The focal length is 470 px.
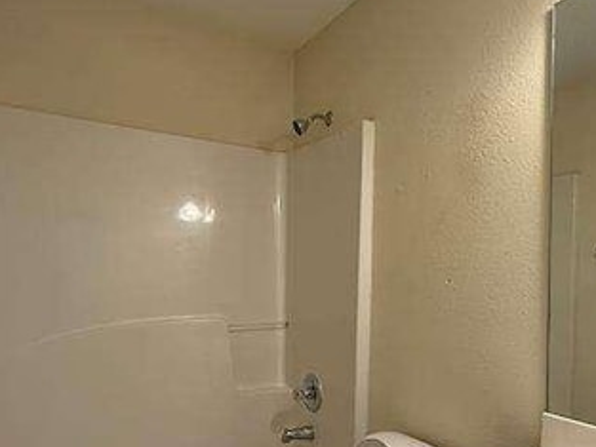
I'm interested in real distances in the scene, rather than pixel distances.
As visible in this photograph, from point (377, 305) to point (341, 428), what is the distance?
1.71ft

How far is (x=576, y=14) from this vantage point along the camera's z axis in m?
1.06

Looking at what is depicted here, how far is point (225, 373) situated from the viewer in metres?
2.22

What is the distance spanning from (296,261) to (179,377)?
720mm

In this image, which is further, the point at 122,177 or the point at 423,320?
the point at 122,177

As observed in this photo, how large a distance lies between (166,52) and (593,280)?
6.66 feet

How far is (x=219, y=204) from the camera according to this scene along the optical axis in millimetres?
2375

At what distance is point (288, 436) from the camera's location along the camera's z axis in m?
1.99

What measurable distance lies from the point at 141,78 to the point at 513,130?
1.67 m

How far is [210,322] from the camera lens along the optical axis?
2259 millimetres

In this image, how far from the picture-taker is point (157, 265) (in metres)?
2.23

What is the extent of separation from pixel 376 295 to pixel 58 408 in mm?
1292

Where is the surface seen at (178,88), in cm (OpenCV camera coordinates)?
(-48, -58, 239)

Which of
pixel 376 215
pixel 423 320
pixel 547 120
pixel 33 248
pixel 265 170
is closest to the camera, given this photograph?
pixel 547 120

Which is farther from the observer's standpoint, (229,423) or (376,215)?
(229,423)

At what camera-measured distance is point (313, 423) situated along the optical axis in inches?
78.9

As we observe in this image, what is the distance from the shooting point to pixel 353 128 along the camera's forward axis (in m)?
1.92

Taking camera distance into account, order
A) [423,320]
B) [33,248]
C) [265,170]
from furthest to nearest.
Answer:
[265,170] > [33,248] > [423,320]

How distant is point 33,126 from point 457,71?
5.29ft

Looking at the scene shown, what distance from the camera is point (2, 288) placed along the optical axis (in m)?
2.02

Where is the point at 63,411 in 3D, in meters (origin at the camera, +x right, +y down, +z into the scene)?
(-0.86, 0.74, 2.00)

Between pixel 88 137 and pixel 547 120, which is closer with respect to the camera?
pixel 547 120

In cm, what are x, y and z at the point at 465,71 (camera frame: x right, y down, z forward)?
(51, -44, 139)
